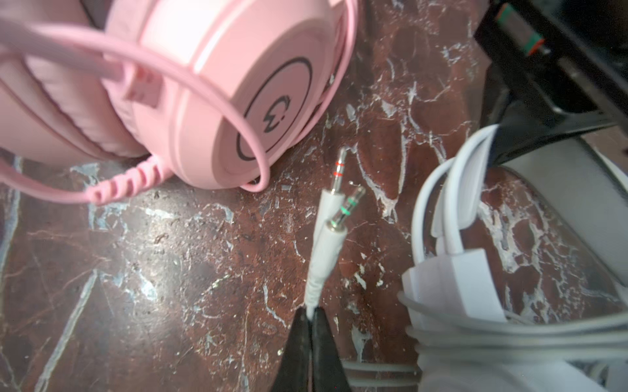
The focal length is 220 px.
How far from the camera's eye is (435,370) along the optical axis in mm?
103

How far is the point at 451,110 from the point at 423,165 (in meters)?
0.054

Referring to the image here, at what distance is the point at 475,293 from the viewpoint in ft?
0.312

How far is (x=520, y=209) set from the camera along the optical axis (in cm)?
18.5

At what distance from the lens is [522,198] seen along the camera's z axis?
0.611 feet

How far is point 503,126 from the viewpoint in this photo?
0.423ft

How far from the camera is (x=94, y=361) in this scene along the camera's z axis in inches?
5.12

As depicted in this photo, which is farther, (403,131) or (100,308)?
(403,131)

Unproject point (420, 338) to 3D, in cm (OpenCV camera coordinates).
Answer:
(5.6, 6.9, 11.0)

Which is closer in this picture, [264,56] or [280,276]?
[264,56]

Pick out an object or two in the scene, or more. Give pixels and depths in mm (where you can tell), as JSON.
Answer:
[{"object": "pink headset", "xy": [85, 112], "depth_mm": 77}, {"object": "bench", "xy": [170, 271], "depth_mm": 141}, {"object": "white cable", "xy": [314, 271]}, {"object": "small emblem", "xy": [275, 112], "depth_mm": 102}, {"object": "pink cable", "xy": [125, 183]}, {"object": "pink earcup", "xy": [221, 68], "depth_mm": 60}]

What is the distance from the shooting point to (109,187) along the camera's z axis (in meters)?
0.078

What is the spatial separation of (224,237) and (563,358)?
163 mm

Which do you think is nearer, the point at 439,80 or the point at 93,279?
the point at 93,279

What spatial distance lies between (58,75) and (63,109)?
12 millimetres

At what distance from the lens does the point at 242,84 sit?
67mm

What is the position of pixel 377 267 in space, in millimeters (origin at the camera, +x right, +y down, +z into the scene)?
(51, 52, 161)

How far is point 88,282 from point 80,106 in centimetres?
11.3
